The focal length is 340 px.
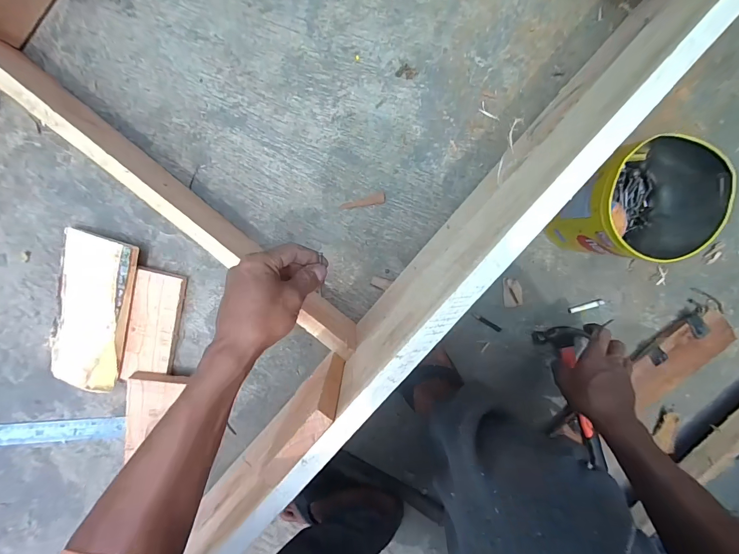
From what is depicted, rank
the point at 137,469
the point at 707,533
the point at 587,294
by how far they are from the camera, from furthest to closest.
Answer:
the point at 587,294 > the point at 707,533 > the point at 137,469

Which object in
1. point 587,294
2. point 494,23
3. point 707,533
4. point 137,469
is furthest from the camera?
point 587,294

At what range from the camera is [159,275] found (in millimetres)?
510

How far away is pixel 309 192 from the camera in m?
0.532

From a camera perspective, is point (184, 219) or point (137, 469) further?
point (184, 219)

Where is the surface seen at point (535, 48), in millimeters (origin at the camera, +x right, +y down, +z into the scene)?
(248, -341, 507)

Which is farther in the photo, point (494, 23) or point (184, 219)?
point (494, 23)

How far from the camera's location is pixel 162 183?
441 millimetres

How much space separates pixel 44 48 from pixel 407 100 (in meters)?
0.523

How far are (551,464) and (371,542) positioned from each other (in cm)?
43.5

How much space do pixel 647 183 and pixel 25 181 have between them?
0.923 m

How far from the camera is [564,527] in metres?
0.162

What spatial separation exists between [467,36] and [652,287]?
51.1cm

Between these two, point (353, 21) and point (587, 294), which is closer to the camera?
point (353, 21)

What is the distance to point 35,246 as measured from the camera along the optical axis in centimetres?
51.8

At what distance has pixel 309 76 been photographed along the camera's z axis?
0.503 meters

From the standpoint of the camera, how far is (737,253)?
0.574 metres

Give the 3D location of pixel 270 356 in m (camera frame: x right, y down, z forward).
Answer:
(-0.164, 0.131, 0.559)

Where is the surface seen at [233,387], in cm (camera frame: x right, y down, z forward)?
(-11.2, 9.1, 28.0)

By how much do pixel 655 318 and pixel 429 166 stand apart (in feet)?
1.557

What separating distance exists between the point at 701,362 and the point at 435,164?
1.876ft

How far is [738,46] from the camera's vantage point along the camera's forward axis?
520mm

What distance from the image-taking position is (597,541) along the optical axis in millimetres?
154
